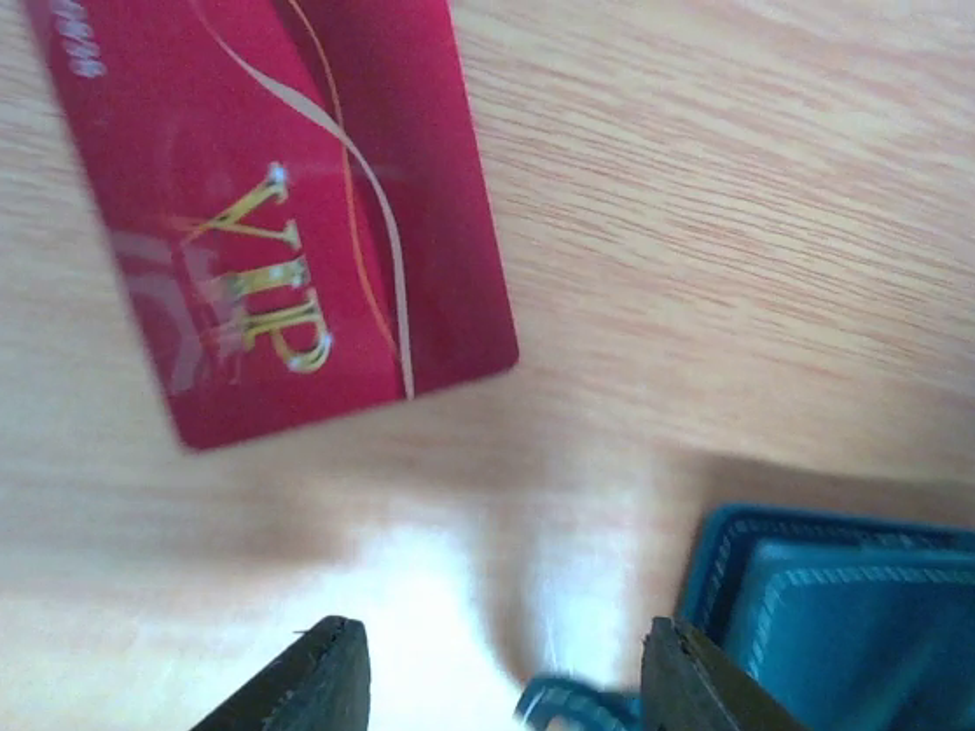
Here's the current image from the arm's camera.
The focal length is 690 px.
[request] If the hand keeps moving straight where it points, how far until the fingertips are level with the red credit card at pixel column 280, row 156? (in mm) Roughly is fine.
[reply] 30 mm.
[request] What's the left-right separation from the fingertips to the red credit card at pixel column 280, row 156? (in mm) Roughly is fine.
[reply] 32 mm to the left.
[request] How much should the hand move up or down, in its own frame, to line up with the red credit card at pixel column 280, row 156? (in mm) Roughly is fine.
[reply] 63 mm up.
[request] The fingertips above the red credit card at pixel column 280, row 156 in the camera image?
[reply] No.
